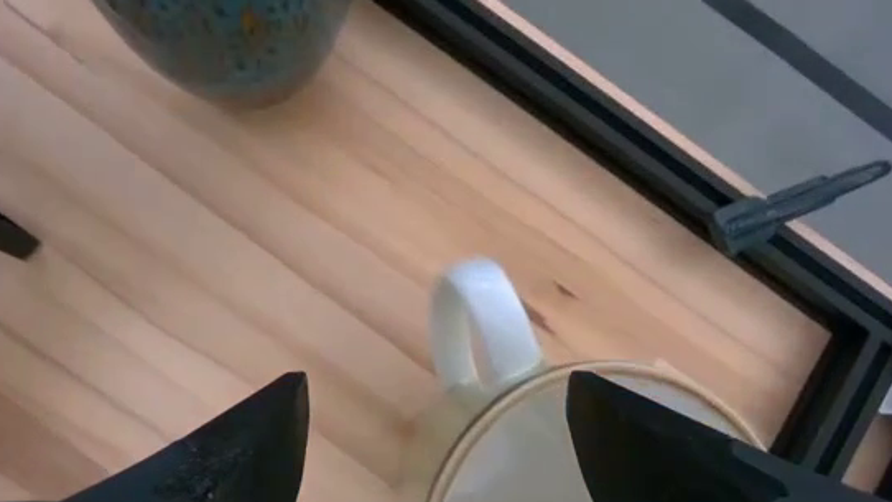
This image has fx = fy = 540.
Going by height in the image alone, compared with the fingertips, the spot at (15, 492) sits lower.
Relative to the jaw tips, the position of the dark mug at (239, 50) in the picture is higher.
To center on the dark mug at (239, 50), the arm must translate left.
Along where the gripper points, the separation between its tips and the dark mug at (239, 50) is 10.5 cm.
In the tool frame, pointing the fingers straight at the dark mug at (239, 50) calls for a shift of 6.4 cm to the left and 7.2 cm up.
